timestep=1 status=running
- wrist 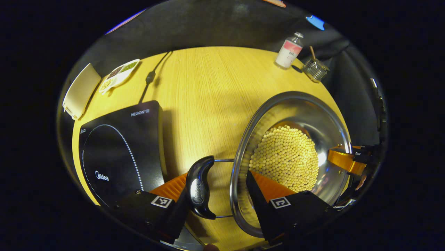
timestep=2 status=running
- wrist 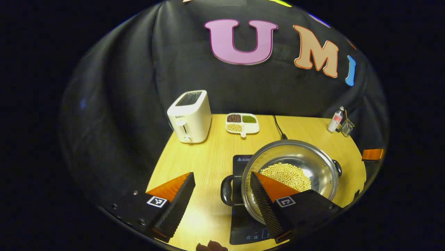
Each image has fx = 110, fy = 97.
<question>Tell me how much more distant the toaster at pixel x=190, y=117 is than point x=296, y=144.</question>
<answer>roughly 9.6 centimetres</answer>
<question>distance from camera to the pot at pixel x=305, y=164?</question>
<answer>roughly 22.7 centimetres</answer>
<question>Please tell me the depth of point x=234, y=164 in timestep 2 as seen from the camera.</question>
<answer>roughly 29.7 centimetres</answer>
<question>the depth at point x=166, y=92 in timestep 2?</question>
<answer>roughly 48.3 centimetres</answer>
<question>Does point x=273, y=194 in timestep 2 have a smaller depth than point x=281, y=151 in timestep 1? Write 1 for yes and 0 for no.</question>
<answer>1</answer>
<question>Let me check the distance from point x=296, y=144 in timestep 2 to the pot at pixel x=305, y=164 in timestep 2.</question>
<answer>roughly 8.0 centimetres</answer>
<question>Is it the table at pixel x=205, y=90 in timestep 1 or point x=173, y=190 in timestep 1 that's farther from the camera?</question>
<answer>the table at pixel x=205, y=90 in timestep 1</answer>
